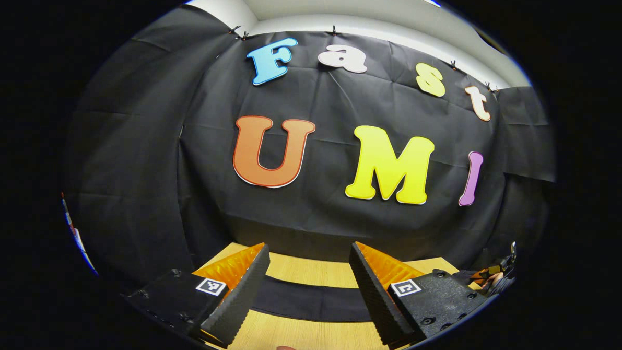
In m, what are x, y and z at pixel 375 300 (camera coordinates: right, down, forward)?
(0.036, 0.081, 0.064)

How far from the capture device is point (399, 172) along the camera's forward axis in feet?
1.819

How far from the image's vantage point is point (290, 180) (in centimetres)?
57.3

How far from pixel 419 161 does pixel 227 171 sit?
74.2 cm

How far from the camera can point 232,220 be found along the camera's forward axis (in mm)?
598

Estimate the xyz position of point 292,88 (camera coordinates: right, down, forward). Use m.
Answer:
(-0.077, -0.397, 0.592)

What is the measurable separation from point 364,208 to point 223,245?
0.668m

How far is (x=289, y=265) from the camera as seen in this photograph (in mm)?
570

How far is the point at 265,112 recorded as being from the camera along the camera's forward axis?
1.942 feet

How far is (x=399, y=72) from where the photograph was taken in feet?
1.796

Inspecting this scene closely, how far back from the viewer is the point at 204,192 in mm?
589

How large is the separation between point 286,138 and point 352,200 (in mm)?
337

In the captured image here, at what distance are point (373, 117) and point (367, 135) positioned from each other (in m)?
0.088

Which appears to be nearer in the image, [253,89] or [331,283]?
[331,283]

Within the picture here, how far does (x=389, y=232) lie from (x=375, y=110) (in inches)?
21.10

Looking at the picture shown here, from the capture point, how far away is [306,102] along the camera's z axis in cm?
58.4

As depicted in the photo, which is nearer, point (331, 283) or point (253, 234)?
point (331, 283)

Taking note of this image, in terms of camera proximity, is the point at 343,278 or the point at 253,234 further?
the point at 253,234

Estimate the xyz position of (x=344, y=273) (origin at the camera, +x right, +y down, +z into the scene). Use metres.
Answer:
(0.131, 0.439, 0.538)

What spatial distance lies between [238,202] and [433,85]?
1067mm

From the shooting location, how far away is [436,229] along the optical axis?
0.560 m
